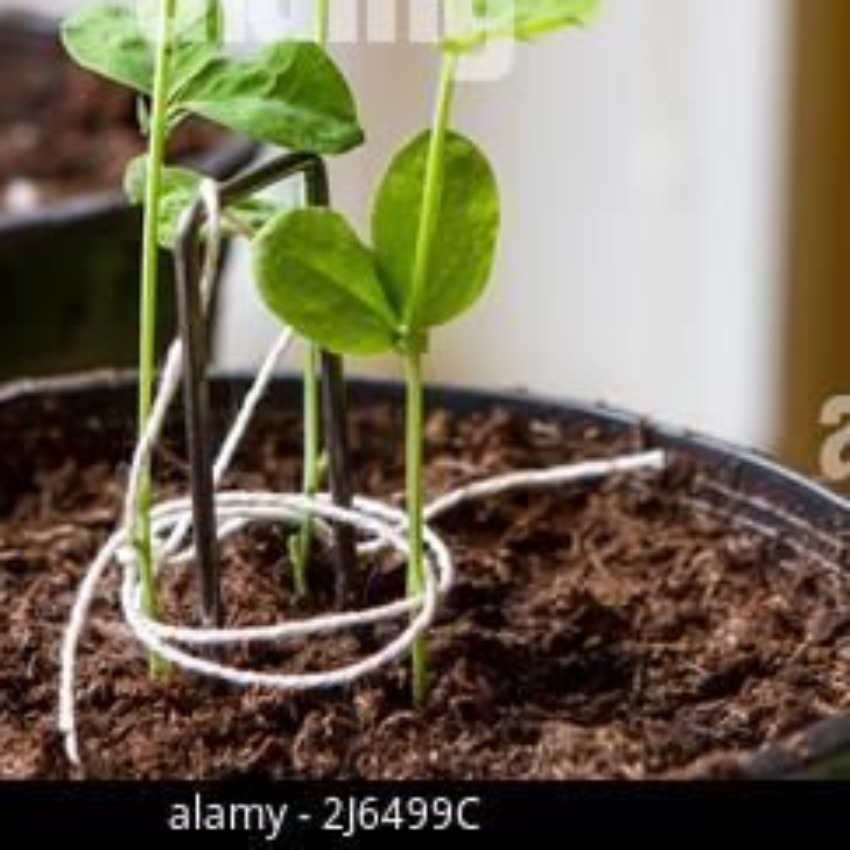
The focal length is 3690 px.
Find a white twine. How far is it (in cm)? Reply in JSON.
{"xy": [278, 512], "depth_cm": 54.0}
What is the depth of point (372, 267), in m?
0.505
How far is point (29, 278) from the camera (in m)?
0.706
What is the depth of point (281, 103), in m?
0.508
